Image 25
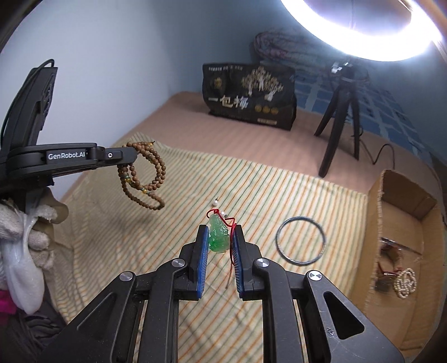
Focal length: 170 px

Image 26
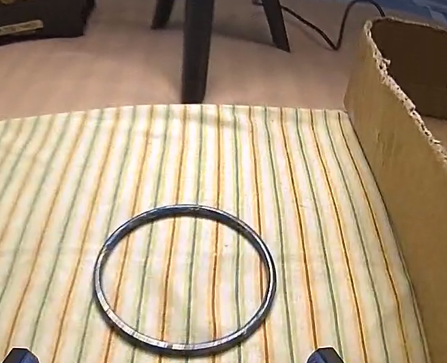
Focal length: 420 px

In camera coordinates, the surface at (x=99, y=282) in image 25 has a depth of 19.1 centimetres.
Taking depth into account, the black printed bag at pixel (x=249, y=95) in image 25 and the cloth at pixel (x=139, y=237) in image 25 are 36.2 centimetres apart.
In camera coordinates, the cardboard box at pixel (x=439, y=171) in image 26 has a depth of 12.7 centimetres.
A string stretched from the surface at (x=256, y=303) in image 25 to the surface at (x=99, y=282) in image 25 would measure 23.7 centimetres.
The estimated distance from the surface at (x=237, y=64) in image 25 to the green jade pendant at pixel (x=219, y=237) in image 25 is 36.5 centimetres.
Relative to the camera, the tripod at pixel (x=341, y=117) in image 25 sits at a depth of 20.9 centimetres.
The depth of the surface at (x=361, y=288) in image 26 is 15.8 centimetres.
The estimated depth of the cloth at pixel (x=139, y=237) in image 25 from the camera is 23.6 centimetres.
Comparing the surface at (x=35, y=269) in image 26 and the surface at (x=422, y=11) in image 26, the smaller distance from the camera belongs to the surface at (x=35, y=269) in image 26.
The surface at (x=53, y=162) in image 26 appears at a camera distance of 19.7 centimetres.
